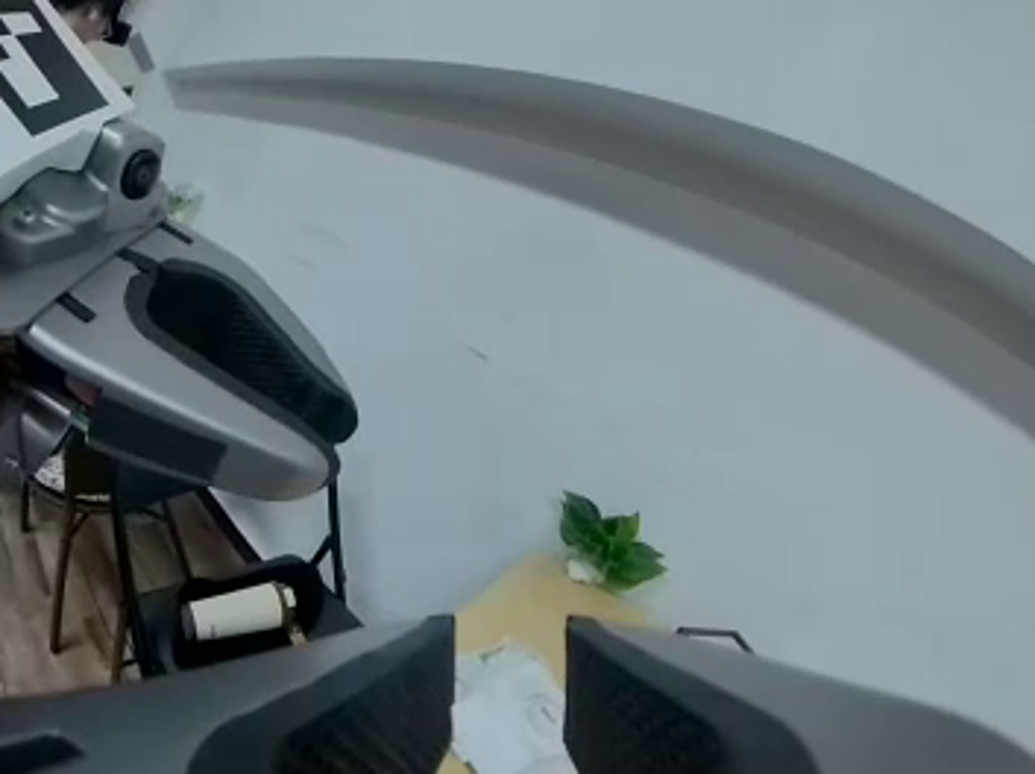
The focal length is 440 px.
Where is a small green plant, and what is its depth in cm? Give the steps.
Pixel: (608, 552)
Edges: (561, 531), (661, 564)
Size in pixels = sqrt((661 - 561)^2 + (564 - 531)^2) = 105 px
True size: about 18.6 cm
Distance from the camera = focal length * true size / size in pixels = 440 * 18.6 / 105 = 77.9 cm
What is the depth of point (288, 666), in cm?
7.4
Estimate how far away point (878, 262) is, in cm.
56.7
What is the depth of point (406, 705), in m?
0.085
